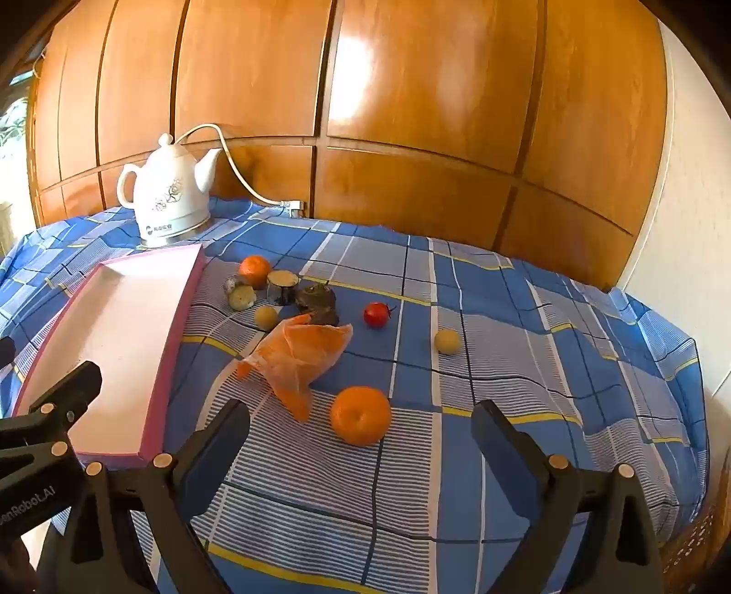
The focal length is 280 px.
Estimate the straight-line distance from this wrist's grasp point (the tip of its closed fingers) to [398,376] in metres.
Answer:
0.120

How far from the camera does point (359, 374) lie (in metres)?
0.242

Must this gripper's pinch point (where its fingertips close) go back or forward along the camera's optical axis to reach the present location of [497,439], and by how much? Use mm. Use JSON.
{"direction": "back", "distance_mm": 47}

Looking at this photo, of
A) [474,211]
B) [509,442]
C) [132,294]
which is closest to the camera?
[509,442]

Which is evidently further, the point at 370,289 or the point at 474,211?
the point at 474,211

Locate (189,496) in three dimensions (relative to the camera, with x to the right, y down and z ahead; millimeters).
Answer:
(-46, 48, 54)

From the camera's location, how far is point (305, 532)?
0.125 metres

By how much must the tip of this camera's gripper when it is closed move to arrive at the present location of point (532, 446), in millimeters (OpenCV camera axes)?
(53, 3, -59)

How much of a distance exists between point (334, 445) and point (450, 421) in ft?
0.310

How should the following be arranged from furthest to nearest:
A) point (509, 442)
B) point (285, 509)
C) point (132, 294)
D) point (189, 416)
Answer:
1. point (132, 294)
2. point (189, 416)
3. point (285, 509)
4. point (509, 442)

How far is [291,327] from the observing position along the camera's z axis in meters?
0.205

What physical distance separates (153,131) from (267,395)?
2.388ft

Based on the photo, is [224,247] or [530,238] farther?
[530,238]

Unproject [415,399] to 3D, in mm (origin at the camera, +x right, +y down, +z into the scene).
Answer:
(47, 67, 226)

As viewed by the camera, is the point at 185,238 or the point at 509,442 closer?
the point at 509,442

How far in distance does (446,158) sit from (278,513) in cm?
54.9

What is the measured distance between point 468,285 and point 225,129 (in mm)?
566

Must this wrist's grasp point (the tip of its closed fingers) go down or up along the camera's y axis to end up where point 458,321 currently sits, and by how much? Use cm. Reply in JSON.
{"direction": "up", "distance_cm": 3.4}

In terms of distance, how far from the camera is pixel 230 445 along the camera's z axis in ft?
0.277

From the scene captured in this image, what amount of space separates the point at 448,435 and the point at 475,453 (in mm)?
27

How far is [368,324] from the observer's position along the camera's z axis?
29.5 centimetres

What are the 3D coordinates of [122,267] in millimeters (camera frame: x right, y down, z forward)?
(-350, -77, 300)

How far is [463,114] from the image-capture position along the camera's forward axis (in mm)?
376

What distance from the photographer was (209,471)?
0.224 ft

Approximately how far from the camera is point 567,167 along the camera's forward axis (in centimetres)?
38.0

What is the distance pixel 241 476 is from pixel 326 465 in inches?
2.25

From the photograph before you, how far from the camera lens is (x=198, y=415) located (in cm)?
17.7
